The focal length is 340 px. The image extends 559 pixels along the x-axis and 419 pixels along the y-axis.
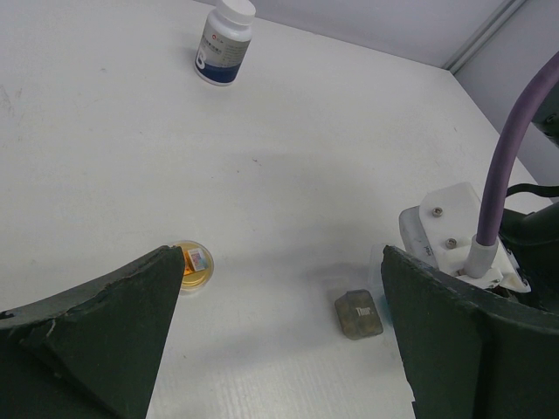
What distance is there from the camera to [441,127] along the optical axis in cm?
60.6

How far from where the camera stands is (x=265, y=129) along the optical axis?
0.40m

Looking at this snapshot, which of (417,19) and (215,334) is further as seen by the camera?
(417,19)

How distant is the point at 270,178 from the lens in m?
0.36

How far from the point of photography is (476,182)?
0.55m

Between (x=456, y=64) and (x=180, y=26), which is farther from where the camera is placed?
(x=456, y=64)

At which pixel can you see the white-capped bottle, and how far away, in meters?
(224, 42), 0.356 meters

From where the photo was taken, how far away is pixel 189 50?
41.5cm

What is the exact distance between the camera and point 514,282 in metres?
0.20

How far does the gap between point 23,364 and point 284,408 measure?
21.7cm

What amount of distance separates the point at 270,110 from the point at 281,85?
0.06 meters

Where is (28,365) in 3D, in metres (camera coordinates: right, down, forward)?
(-0.046, 0.028, 0.062)

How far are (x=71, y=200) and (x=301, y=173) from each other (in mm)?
224

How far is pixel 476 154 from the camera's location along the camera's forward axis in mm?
608

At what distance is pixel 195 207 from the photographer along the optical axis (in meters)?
0.30

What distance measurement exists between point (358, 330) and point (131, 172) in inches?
9.11

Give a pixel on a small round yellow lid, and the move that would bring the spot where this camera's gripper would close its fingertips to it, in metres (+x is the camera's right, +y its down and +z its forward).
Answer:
[192, 266], offset (-0.065, 0.022, 0.104)

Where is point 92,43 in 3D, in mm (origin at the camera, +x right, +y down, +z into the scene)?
(-195, -177, 352)
